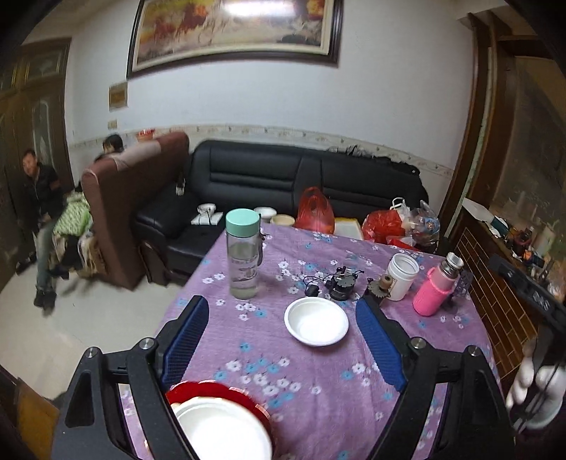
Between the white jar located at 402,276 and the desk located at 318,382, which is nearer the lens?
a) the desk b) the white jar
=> a)
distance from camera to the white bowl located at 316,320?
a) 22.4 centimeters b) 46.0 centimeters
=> b)
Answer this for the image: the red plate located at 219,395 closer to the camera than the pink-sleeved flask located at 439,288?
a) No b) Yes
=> b)
